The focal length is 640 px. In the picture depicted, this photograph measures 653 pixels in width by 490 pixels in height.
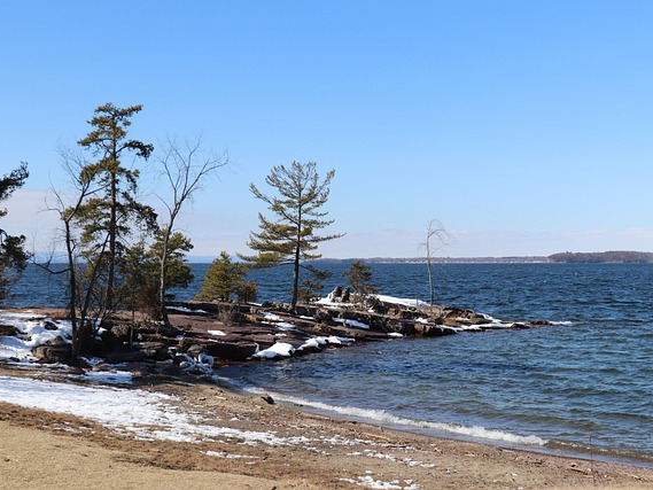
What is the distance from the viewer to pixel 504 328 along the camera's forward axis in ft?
145

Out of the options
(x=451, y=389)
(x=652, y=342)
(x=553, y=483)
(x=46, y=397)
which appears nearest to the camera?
(x=553, y=483)

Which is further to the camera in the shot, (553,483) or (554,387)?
(554,387)

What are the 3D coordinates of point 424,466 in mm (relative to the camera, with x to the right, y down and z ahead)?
(1835, 4165, 11985)

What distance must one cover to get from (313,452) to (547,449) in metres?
6.19

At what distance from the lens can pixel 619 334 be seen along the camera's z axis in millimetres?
39504

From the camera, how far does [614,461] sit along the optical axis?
46.3 feet

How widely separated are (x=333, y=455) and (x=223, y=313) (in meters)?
24.0

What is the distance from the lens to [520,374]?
25564mm

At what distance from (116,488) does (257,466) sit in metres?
2.93

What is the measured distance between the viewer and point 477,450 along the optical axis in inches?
560

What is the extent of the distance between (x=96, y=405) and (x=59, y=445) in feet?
16.2

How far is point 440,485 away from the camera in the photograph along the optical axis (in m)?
10.7

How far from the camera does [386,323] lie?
41329 mm

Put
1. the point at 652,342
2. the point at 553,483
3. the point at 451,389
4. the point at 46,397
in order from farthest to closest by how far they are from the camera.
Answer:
the point at 652,342 > the point at 451,389 > the point at 46,397 > the point at 553,483

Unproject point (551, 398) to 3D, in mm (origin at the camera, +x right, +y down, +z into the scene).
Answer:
(7436, 5086, 20978)

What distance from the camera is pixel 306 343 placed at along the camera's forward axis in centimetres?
3266

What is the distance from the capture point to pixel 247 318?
37582mm

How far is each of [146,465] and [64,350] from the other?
14.8 m

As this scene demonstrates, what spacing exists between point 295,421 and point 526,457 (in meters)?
5.59

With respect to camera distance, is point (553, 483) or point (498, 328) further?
point (498, 328)

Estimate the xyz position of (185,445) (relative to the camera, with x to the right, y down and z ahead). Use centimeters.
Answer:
(-265, 378, 1209)

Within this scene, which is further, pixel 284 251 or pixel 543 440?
pixel 284 251
